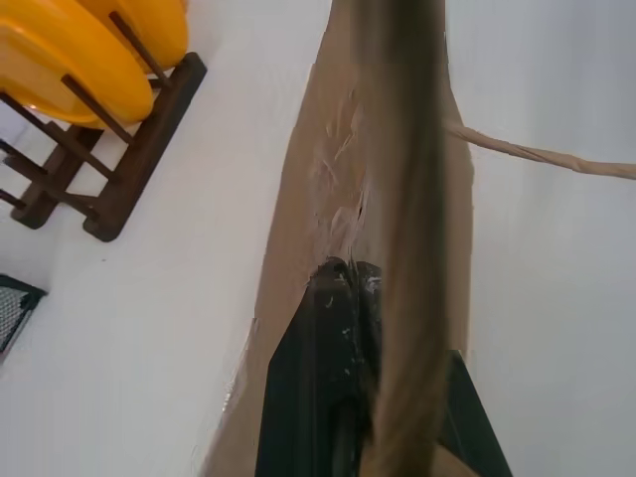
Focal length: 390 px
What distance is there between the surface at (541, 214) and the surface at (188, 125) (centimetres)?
29.7 centimetres.
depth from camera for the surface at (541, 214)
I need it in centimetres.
22.1 centimetres.
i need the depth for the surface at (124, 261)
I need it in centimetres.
30.9 centimetres.
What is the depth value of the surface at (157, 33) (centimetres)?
33.2 centimetres.
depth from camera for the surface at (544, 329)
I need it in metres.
0.196 metres.
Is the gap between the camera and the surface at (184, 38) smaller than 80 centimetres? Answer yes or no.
Yes.
